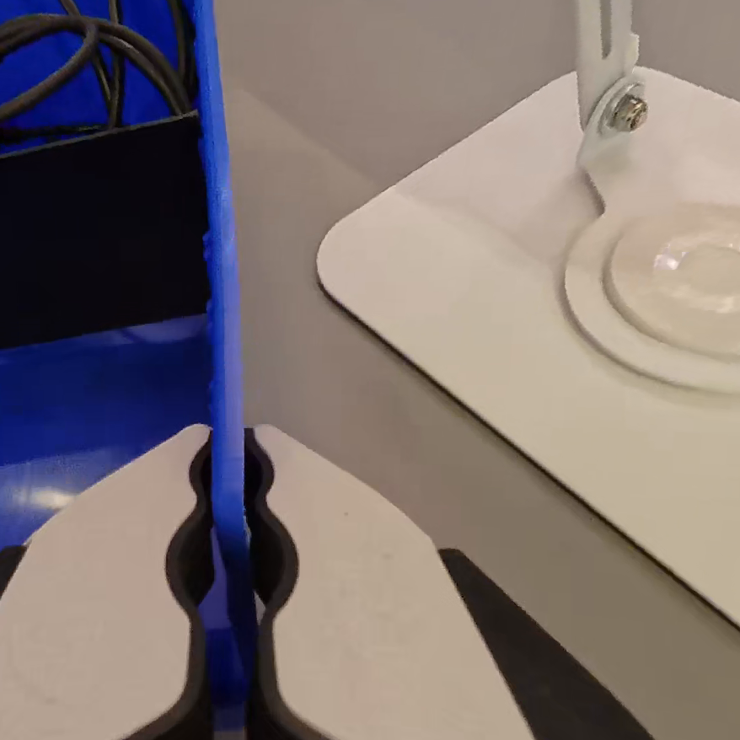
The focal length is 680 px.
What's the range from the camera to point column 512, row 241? approximately 27.1 centimeters
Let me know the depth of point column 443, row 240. approximately 27.3 centimeters
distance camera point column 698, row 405 approximately 22.3 centimeters
